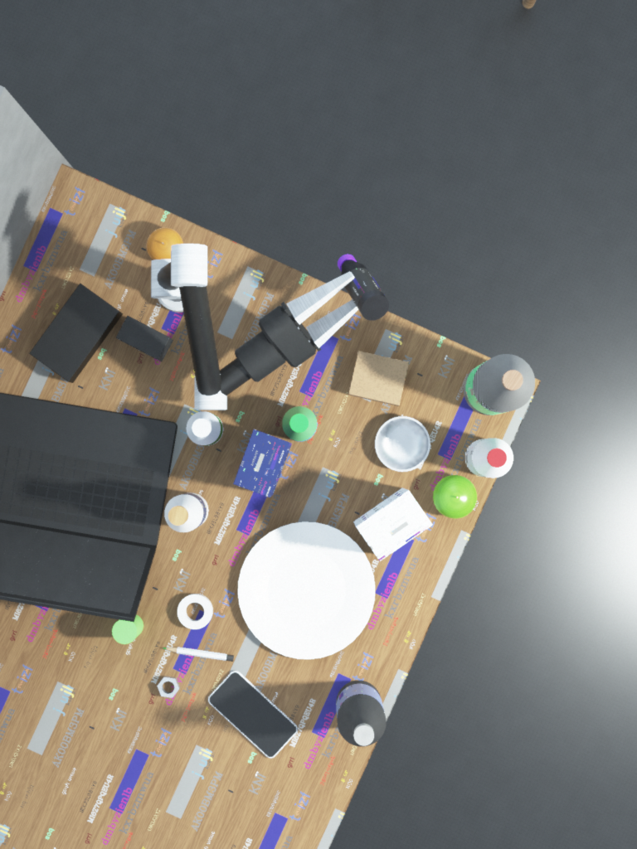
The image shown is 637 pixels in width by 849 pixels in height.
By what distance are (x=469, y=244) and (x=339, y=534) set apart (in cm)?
114.0

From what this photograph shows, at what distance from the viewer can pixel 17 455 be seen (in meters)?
2.558

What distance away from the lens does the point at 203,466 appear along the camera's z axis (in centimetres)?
257.1

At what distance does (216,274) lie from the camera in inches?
101.48

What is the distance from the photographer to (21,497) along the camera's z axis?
100.66 inches

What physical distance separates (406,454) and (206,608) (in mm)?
421

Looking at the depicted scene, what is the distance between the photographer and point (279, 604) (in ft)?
8.405

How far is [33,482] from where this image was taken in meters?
2.557

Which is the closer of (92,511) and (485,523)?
(92,511)

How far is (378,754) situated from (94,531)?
3.851 feet

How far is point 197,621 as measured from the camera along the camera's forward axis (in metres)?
2.546

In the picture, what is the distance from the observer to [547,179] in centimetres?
347.9

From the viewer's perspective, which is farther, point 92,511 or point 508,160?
point 508,160

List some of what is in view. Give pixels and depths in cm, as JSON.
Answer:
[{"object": "nut", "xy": [163, 691], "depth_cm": 255.2}, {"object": "bottle", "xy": [186, 511], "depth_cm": 233.8}]

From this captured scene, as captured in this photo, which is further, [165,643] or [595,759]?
[595,759]

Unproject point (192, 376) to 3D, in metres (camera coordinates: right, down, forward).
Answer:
(-0.213, -0.080, 2.574)

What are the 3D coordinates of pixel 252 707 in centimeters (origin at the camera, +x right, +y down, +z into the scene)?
(-11.0, 47.3, 255.4)

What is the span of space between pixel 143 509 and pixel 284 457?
29.8 cm
